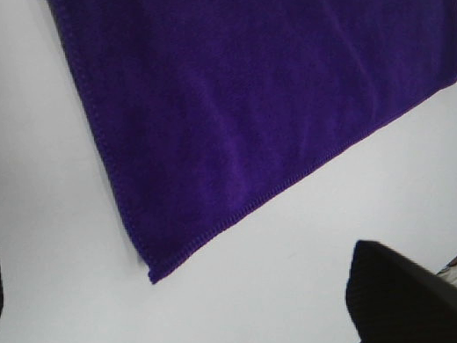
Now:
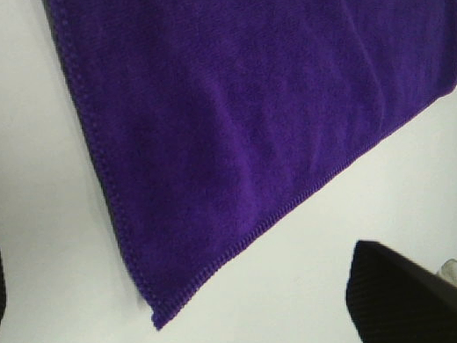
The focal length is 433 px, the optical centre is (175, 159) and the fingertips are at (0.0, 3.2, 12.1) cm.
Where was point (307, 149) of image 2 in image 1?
[295, 137]
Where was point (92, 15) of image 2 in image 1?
[93, 28]
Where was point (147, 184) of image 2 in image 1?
[143, 163]
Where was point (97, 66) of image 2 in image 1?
[97, 68]
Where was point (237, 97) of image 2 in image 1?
[223, 91]
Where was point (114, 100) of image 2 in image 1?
[113, 95]
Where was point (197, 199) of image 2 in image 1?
[188, 177]
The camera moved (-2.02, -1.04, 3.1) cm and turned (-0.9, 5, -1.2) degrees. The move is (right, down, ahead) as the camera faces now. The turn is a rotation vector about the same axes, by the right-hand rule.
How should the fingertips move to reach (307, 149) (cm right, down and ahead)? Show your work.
Match in image 1: (295, 137)
Lens distortion: small
Corrected for the turn = (295, 137) rotated by (0.9, -5, 1.2) degrees = (256, 133)
Parallax in x = 256 - 307 = -51 px
Pixels from centre = 256 - 175 = 81 px
Depth = (focal length * move right - pixels from centre * move ahead) / parallax = (433 * (-2.02) - 81 * 3.1) / (-51) = (-874.66 - 251.1) / (-51) = -1125.76 / (-51) = 22.1 cm
Right of the camera = (x - centre x) * depth / focal length = (307 - 175) * 22.1 / 433 = 6.7 cm
Down from the camera = (y - centre y) * depth / focal length = (149 - 159) * 22.1 / 433 = -0.5 cm
From the fingertips = (right, down, depth) - fingertips = (6.7, -0.5, 22.1) - (0.0, 3.2, 12.1) = (6.7, -3.7, 10.0) cm
Between the fingers? no
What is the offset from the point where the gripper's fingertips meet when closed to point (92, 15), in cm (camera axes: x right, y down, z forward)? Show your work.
Match in image 1: (93, 28)
Lens distortion: small
Corrected for the turn = (93, 28) rotated by (0.9, -5, 1.2) degrees = (56, 16)
Parallax in x = 56 - 92 = -36 px
Pixels from centre = 56 - 175 = -119 px
Depth = (focal length * move right - pixels from centre * move ahead) / parallax = (433 * (-2.02) - (-119) * 3.1) / (-36) = (-874.66 - (-368.9)) / (-36) = -505.76 / (-36) = 14.0 cm
Right of the camera = (x - centre x) * depth / focal length = (92 - 175) * 14.0 / 433 = -2.7 cm
Down from the camera = (y - centre y) * depth / focal length = (15 - 159) * 14.0 / 433 = -4.7 cm
From the fingertips = (right, down, depth) - fingertips = (-2.7, -4.7, 14.0) - (0.0, 3.2, 12.1) = (-2.7, -7.9, 1.9) cm
Between the fingers? no
